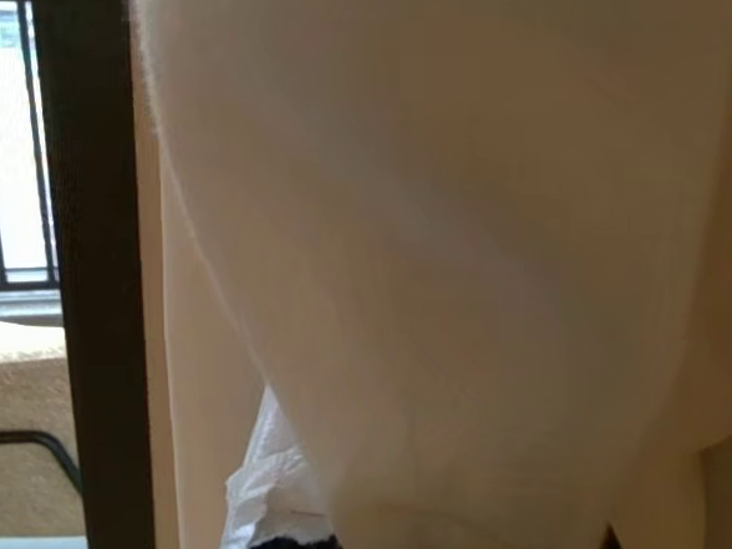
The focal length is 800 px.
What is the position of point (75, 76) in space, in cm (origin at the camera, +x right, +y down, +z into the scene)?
(-9.9, -6.7, 26.0)

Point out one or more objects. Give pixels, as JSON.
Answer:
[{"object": "curtains", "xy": [445, 157]}]

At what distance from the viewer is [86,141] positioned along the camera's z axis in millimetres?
272

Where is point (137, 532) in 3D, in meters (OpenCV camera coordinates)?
(-0.107, 0.119, 0.367)

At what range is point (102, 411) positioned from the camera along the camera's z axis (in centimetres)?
33.1

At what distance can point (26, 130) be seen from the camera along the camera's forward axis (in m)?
1.841

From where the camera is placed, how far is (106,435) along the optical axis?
1.106 ft

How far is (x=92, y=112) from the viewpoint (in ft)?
0.876

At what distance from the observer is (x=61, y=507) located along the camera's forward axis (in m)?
1.233

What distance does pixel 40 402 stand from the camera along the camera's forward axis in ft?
3.558

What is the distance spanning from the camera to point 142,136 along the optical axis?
267mm
